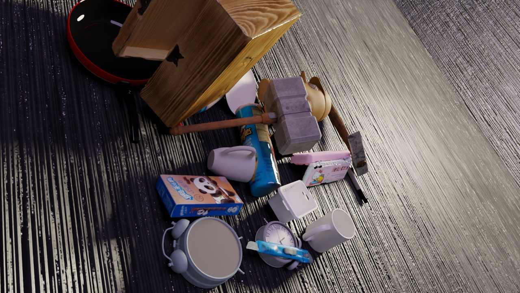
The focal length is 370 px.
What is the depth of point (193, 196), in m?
0.707
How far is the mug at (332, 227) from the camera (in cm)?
86.4
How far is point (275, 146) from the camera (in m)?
0.926
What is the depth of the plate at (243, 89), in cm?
97.3
